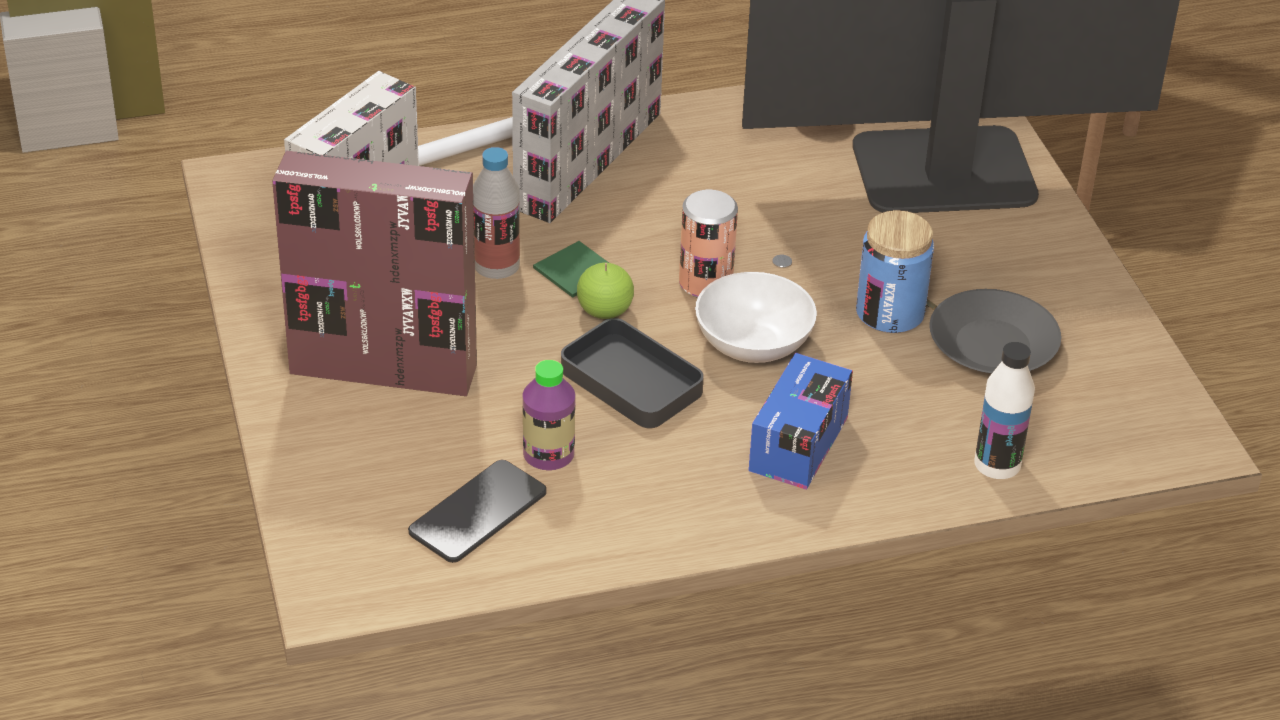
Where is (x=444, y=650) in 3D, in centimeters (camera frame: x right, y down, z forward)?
(-29.8, 44.2, 370.3)

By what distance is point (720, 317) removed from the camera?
114.25 inches

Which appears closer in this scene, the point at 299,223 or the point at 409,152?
the point at 299,223

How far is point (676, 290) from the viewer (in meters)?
2.958

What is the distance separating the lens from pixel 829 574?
3845 mm

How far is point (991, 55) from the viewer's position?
303.7 cm

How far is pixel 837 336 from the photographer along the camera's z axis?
290.2 centimetres

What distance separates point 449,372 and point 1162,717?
1.418 meters

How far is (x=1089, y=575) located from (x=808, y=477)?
1299mm

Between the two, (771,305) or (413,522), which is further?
(771,305)

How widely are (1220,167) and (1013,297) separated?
6.252 ft

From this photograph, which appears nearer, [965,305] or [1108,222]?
[965,305]

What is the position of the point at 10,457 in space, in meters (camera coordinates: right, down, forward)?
(-1.034, 0.160, 3.995)

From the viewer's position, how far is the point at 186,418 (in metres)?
4.077

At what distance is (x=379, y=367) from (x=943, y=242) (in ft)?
2.428

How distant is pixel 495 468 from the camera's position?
2.703 metres

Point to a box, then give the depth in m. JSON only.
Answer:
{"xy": [587, 105], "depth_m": 3.023}

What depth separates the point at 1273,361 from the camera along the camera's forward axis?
4264 millimetres

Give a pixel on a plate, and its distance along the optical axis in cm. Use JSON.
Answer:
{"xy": [992, 325], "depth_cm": 291.8}
